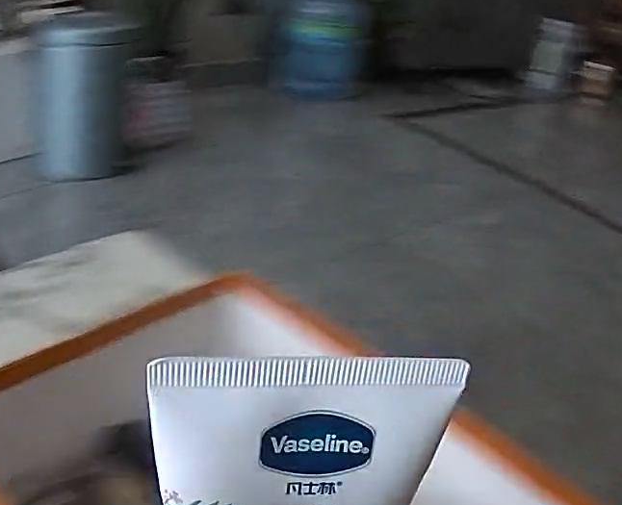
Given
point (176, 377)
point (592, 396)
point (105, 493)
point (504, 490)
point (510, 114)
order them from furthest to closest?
1. point (510, 114)
2. point (592, 396)
3. point (105, 493)
4. point (504, 490)
5. point (176, 377)

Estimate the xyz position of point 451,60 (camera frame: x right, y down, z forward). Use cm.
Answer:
(61.8, -87.4, 310.3)

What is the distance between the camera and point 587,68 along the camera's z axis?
3.851 metres

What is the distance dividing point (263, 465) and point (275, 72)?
8.929 ft

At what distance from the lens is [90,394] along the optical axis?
0.392 meters

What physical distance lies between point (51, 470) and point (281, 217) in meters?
1.389

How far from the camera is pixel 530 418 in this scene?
48.43 inches

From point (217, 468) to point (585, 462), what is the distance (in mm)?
1191

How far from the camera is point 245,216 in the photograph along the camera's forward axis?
1.726 meters

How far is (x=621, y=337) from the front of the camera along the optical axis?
5.075 ft

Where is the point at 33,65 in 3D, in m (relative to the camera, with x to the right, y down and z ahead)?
(-0.714, -0.515, 1.756)

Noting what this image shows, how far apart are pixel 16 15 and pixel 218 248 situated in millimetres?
920

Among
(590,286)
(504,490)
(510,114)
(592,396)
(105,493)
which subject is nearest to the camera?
(504,490)

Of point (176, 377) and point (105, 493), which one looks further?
point (105, 493)

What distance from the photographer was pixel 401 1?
9.134ft

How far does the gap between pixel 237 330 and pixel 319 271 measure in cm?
109.4

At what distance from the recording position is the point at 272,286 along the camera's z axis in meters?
1.473

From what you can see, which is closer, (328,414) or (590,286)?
(328,414)

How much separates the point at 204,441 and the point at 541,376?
4.412 ft

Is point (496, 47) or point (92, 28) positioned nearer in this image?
point (92, 28)

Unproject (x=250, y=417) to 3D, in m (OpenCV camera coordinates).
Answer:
(-0.009, 0.025, 0.106)

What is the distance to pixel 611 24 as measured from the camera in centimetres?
410.1

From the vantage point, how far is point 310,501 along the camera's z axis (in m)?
0.113
